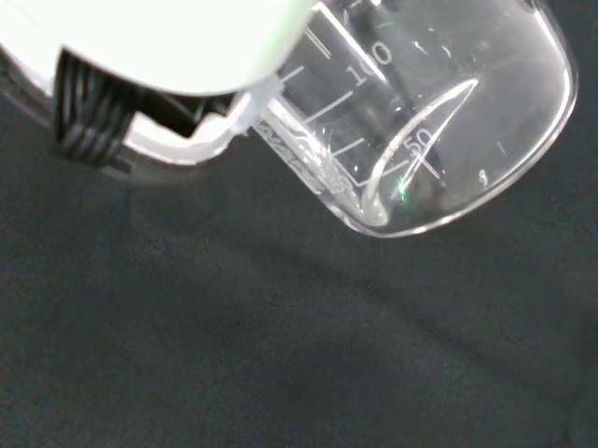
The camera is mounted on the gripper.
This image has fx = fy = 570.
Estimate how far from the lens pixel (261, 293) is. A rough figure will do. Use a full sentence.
The depth of pixel (261, 293) is 248 millimeters.
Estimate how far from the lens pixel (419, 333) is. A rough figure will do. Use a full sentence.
The depth of pixel (419, 333) is 263 millimeters.
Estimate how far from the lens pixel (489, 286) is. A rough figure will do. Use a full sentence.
The depth of pixel (489, 286) is 278 millimeters.
